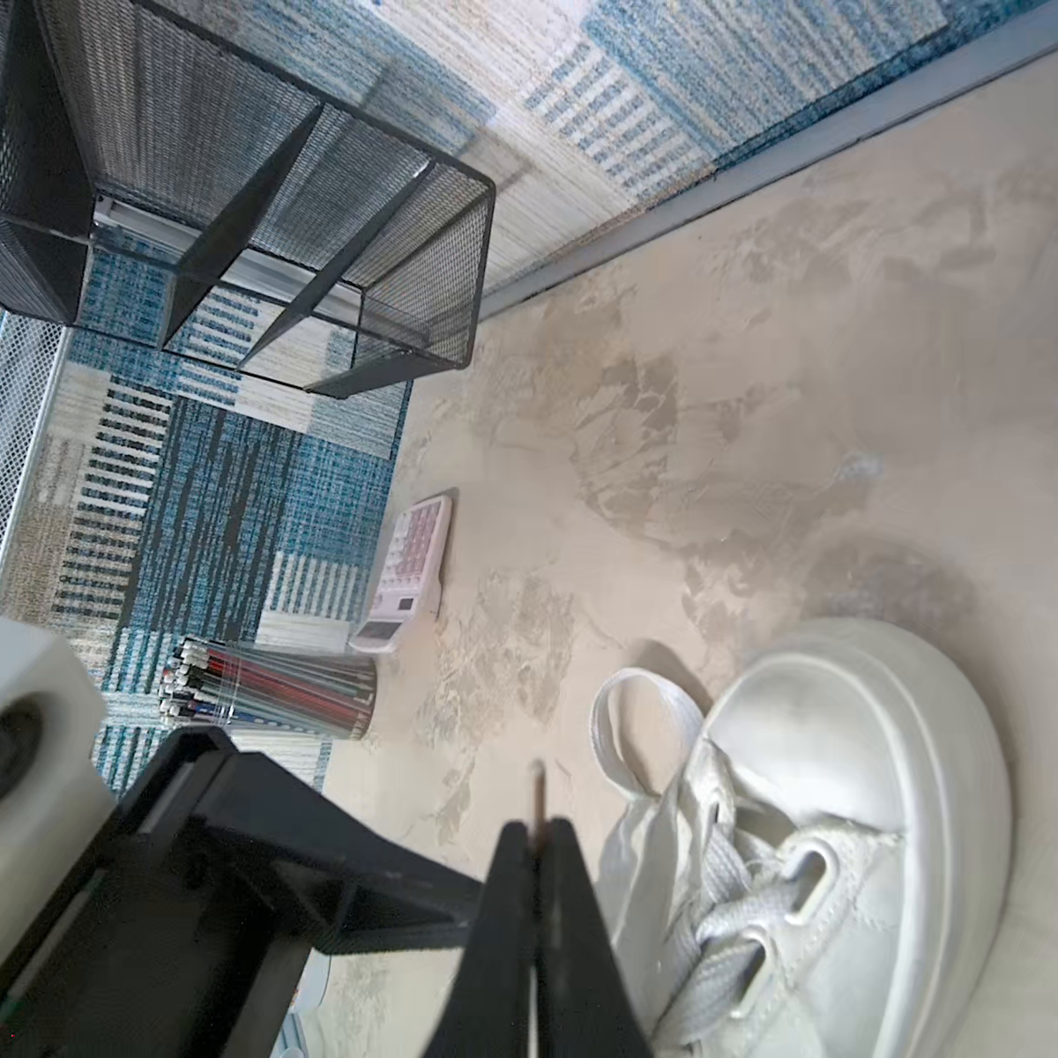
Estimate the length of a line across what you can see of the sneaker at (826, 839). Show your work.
True span: about 12.7 cm
Endpoints: (605, 847), (1009, 834)
Span in pixels = sqrt((1009 - 605)^2 + (847 - 834)^2) = 404 px
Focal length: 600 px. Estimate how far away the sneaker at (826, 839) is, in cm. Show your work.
Distance = focal length * true span / span in pixels = 600 * 12.7 / 404 = 18.9 cm
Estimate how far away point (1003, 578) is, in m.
0.192
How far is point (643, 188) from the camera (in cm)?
41.0
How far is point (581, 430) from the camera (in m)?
0.410
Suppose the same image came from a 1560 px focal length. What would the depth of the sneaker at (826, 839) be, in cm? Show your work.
Distance = focal length * true span / span in pixels = 1560 * 12.7 / 404 = 49.0 cm
